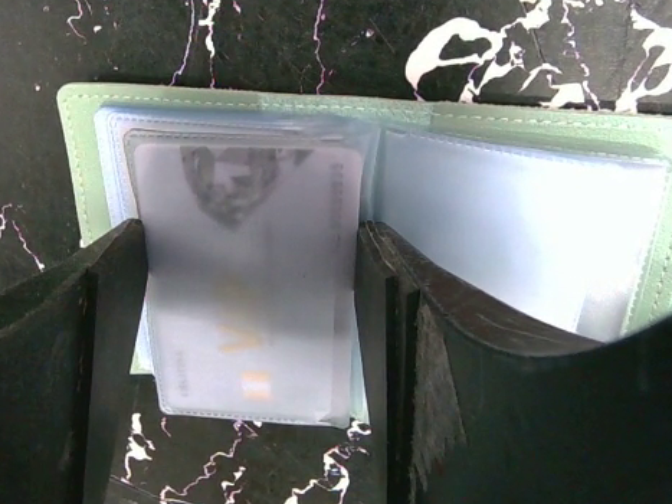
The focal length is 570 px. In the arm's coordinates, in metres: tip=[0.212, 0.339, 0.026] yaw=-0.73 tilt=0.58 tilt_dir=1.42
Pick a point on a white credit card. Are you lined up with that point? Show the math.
White credit card: pixel (251, 223)
Going straight down, the gripper lands at: (252, 231)
Offset right in the picture: about 0.003 m
Offset up in the picture: about 0.007 m
Picture right, in the arm's axes = (cos(yaw), sin(yaw)) = (cos(-0.73), sin(-0.73)) = (0.745, -0.667)
Picture up, in the arm's axes = (-sin(yaw), cos(yaw)) = (0.667, 0.745)
Move = offset right * picture right + offset up * picture up = 0.003 * (0.745, -0.667) + 0.007 * (0.667, 0.745) = (0.007, 0.003) m
Goal = tip + move = (0.212, 0.339) + (0.007, 0.003) = (0.219, 0.342) m
Length of the move = sqrt(0.007^2 + 0.003^2) = 0.008 m
Lined up (within 0.02 m)? 0.008 < 0.02, so yes
